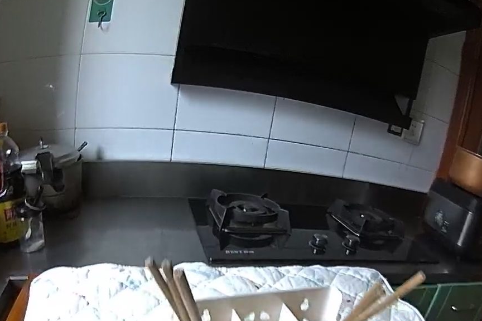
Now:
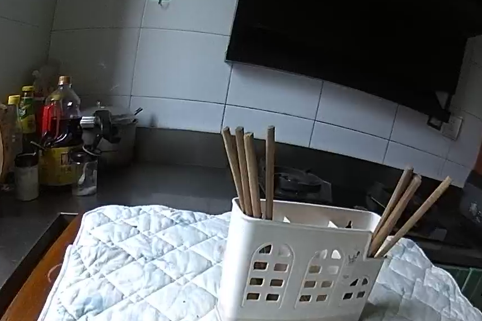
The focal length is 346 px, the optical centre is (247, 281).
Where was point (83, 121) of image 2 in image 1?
[25, 167]
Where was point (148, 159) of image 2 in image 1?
[97, 195]
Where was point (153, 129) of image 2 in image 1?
[100, 163]
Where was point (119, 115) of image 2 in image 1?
[62, 155]
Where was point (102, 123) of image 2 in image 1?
[43, 171]
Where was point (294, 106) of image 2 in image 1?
[246, 126]
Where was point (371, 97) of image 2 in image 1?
[328, 109]
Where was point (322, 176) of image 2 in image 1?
[279, 200]
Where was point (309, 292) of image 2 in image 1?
out of view
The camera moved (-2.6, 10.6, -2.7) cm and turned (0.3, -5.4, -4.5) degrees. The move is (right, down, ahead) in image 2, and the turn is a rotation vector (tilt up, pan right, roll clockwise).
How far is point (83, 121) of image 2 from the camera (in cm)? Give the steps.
In image 1: (25, 167)
Lens distortion: too large to triangulate
Depth ≈ 78.3 cm
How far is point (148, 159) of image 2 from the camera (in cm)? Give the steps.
In image 1: (97, 195)
Lens distortion: too large to triangulate
Depth ≈ 108.7 cm
